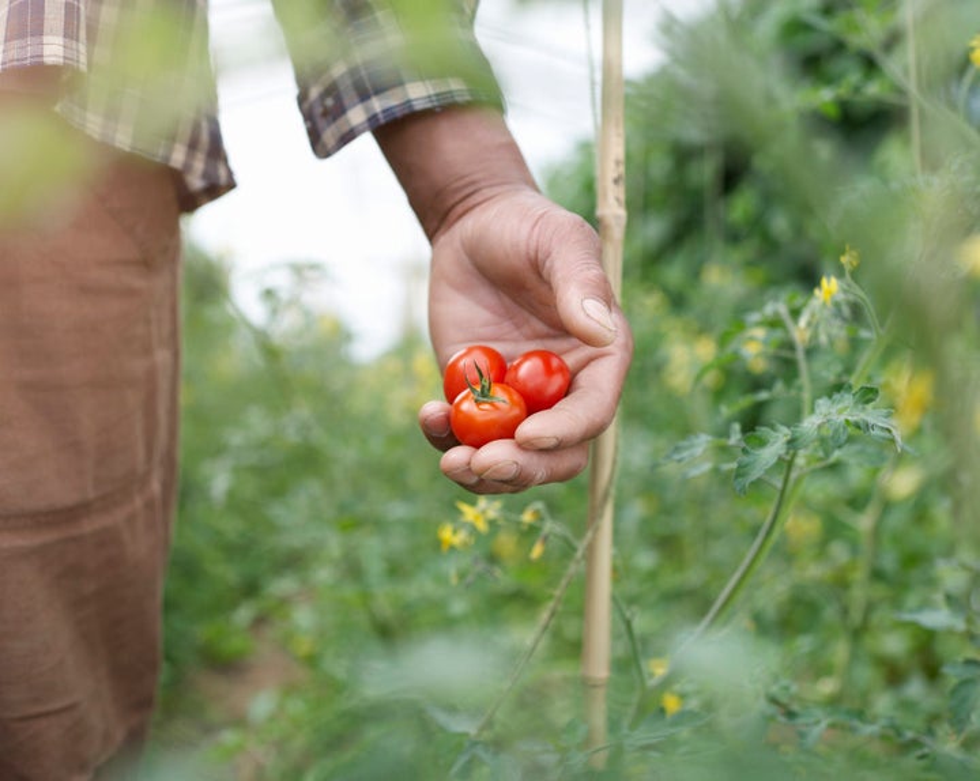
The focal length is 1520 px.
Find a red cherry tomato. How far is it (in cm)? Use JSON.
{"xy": [486, 414], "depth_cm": 68.9}
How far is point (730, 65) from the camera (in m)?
0.391
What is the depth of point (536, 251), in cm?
68.5
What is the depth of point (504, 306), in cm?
74.9
